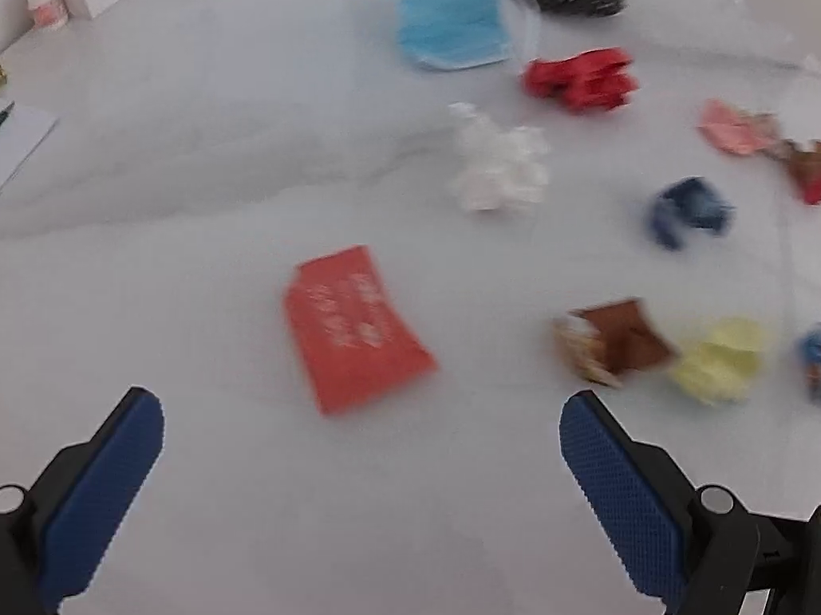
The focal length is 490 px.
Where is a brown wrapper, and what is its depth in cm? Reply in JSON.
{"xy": [613, 341], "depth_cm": 22.0}
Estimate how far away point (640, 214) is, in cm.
28.2
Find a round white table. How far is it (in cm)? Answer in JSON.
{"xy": [226, 129], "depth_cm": 32.1}
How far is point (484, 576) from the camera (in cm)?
18.4
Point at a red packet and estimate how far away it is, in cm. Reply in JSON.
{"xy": [358, 338], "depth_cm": 22.5}
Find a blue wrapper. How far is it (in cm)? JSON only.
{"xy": [689, 210], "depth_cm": 26.6}
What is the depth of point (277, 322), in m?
0.25
